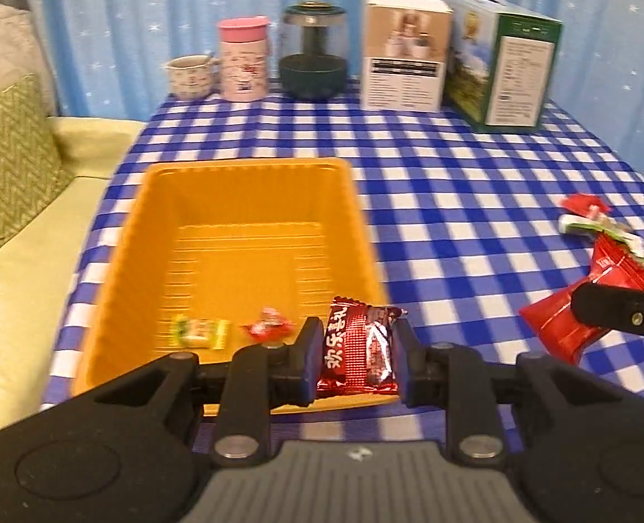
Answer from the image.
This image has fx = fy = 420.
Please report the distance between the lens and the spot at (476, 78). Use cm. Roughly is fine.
57

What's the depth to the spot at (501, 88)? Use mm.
553

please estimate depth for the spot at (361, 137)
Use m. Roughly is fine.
0.58

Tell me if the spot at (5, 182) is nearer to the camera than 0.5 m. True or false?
false

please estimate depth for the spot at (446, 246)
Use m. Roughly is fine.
0.42

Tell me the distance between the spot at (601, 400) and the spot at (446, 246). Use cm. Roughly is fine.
36

